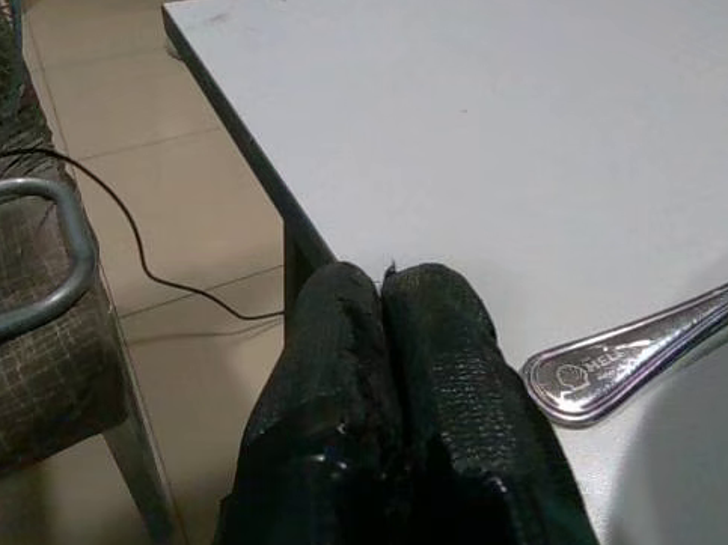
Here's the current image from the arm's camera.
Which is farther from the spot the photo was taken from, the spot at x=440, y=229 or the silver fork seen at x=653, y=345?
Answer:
the spot at x=440, y=229
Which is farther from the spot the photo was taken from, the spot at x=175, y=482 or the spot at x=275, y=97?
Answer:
the spot at x=175, y=482
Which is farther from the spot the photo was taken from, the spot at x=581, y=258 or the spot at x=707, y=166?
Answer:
the spot at x=707, y=166
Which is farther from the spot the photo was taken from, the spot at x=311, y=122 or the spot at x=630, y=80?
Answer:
the spot at x=630, y=80
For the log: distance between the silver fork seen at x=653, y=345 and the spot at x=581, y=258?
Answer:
0.040 m
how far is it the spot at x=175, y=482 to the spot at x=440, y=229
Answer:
0.742 m
